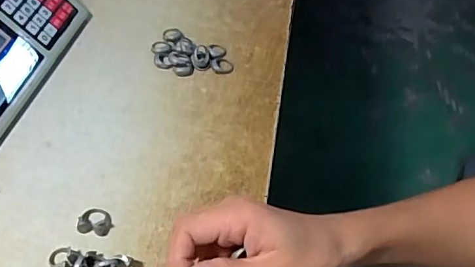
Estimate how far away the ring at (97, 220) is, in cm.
42.2
